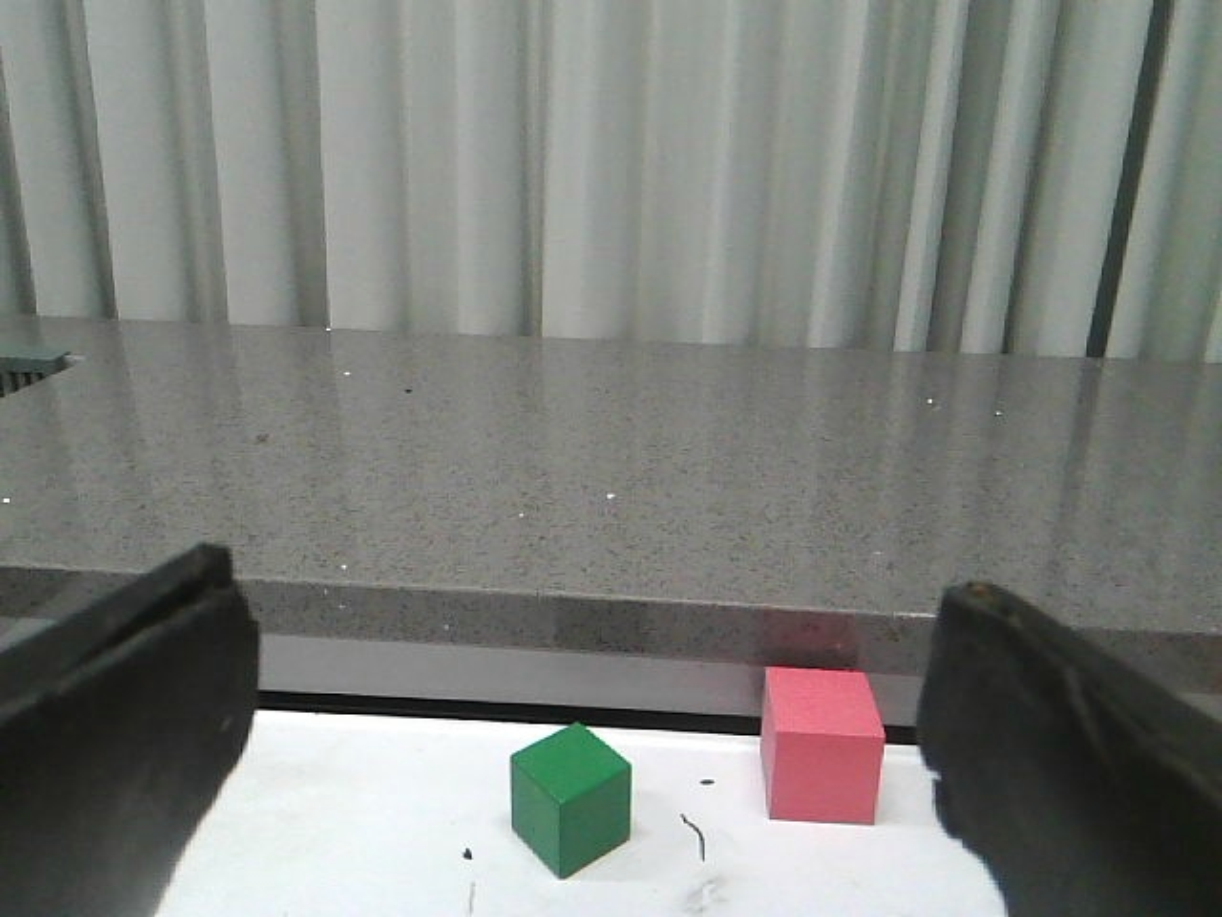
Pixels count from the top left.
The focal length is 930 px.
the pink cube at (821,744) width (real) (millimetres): 67
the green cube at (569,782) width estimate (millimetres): 72
